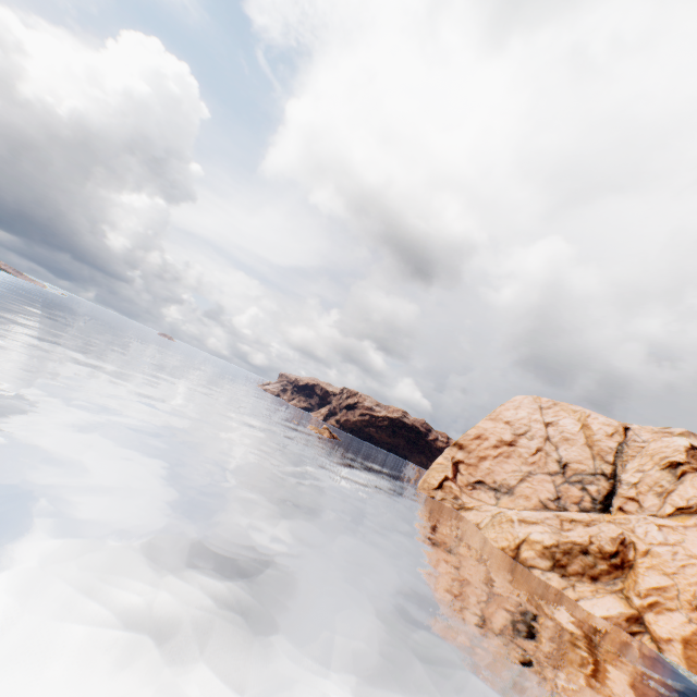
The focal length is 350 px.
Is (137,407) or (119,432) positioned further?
(137,407)

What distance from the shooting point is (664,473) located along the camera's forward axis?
152ft

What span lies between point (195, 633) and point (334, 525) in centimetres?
1577

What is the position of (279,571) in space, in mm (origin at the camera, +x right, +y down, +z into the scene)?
(-3218, 10365, 16219)

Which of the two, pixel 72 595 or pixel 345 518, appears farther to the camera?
pixel 345 518

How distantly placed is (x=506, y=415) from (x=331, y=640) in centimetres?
7167

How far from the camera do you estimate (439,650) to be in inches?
613

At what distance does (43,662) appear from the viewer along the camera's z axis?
8.05m

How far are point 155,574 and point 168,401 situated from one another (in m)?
34.1

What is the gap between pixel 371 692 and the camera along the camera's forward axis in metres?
11.5

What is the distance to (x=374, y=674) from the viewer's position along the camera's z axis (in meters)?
12.3

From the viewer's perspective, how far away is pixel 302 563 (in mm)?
17859

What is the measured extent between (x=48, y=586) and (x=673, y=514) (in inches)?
2311

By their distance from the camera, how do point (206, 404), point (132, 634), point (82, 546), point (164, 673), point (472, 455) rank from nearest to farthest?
point (164, 673) < point (132, 634) < point (82, 546) < point (206, 404) < point (472, 455)

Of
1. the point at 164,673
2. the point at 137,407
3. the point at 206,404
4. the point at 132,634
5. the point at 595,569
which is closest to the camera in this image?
the point at 164,673

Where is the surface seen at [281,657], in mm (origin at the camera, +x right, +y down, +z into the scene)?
(-2168, 9994, 11281)

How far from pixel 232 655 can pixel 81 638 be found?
4131mm

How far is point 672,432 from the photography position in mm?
56438

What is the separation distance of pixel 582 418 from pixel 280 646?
2898 inches

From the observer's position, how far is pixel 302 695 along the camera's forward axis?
1021cm

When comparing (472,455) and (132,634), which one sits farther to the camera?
(472,455)

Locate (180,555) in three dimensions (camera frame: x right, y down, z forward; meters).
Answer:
(-6.78, 8.36, 14.05)

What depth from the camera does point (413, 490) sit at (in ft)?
194
